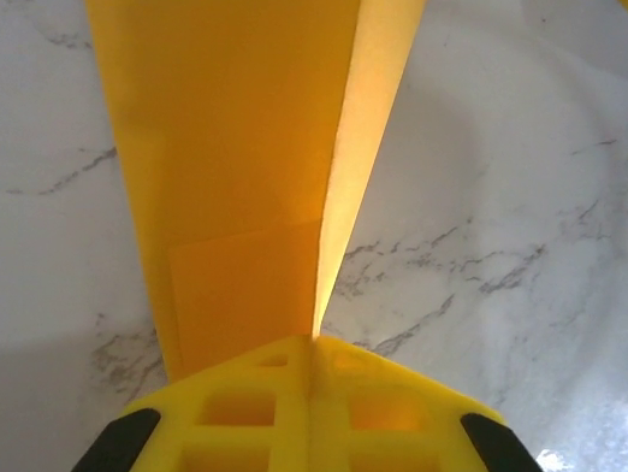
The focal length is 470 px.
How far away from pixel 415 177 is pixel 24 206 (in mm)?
88

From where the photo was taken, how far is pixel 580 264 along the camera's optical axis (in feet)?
0.494

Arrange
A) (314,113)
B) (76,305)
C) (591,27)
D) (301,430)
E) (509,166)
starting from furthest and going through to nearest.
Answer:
(591,27), (509,166), (314,113), (76,305), (301,430)

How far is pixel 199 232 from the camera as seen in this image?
95 millimetres

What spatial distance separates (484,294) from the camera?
0.131 m

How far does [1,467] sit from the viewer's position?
7.9cm

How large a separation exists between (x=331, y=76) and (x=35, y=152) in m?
0.065

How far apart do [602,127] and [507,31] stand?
0.166 ft

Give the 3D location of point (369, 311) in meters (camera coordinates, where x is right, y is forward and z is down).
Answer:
(0.013, 0.114, 0.018)

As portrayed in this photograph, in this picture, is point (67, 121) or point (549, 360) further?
point (549, 360)

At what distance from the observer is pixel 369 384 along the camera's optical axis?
0.072 metres

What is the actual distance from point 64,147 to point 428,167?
8.6 centimetres

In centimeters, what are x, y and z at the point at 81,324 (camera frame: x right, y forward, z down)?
(-4.3, 8.6, 1.6)

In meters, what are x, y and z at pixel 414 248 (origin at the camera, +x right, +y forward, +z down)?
(0.026, 0.121, 0.003)

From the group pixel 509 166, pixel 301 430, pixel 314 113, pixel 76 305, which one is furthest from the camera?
pixel 509 166

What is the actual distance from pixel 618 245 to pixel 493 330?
0.214 ft

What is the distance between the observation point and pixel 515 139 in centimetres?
14.0

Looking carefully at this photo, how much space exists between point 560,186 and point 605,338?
5.2cm

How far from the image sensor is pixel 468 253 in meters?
0.129

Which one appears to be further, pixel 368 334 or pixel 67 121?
pixel 368 334

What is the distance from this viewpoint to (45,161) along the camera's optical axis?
0.084 meters

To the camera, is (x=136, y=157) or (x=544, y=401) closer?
(x=136, y=157)

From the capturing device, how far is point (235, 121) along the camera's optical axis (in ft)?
0.323
